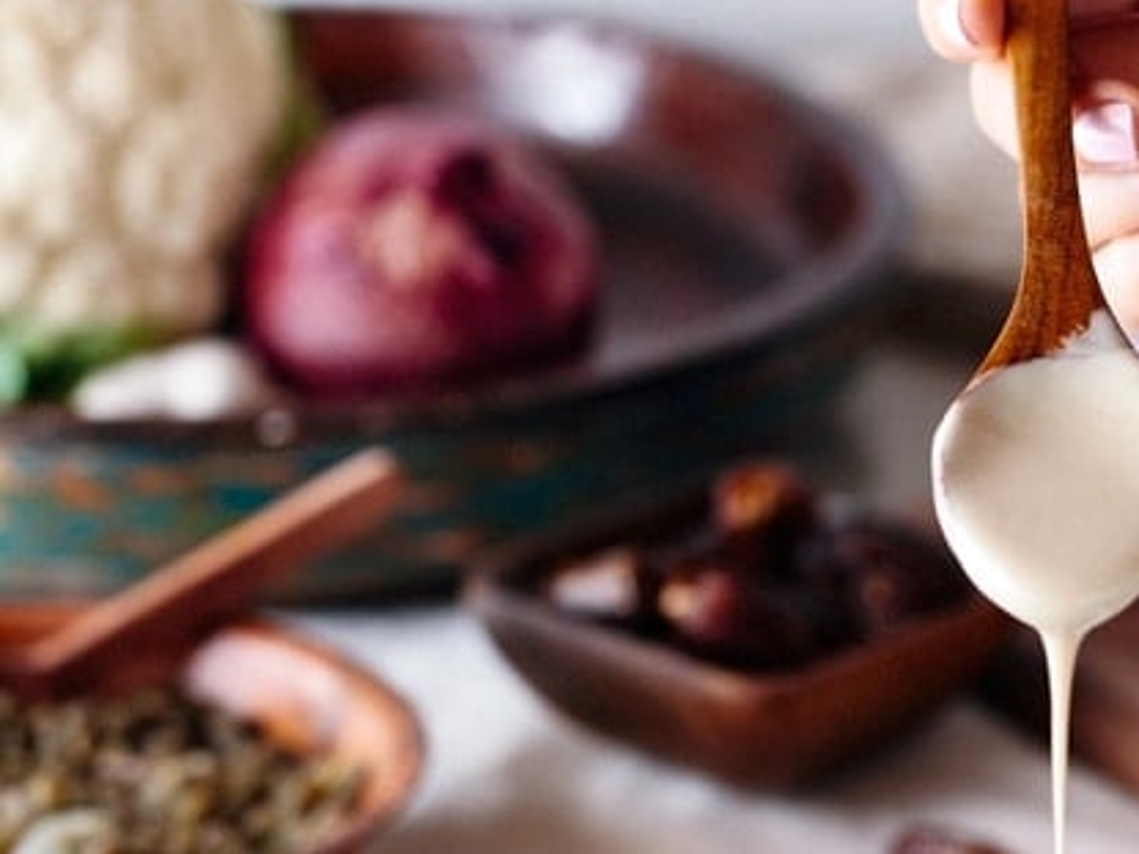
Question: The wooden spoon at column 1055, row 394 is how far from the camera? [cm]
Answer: 81.4 cm

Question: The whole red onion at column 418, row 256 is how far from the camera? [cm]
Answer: 118.1 cm

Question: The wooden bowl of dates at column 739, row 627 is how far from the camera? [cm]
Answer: 106.1 cm

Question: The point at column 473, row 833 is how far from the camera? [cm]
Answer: 107.8 cm

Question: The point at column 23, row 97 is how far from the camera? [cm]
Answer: 118.0 cm

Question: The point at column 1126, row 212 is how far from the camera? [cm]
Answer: 92.9 cm

